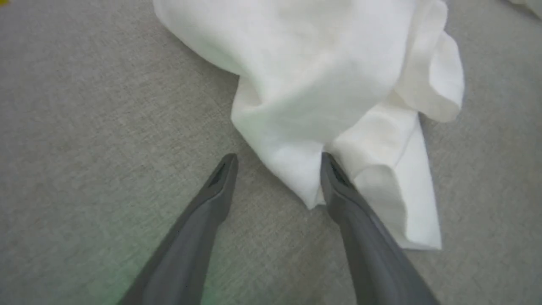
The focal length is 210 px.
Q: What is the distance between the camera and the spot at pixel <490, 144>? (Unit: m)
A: 0.111 m
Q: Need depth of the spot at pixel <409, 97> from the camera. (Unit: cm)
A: 10.5 cm
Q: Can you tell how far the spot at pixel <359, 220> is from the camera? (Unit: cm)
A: 7.0 cm
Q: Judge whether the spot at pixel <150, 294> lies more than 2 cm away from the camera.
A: yes
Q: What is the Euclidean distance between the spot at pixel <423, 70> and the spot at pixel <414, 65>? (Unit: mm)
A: 5 mm
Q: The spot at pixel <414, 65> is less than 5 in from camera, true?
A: yes
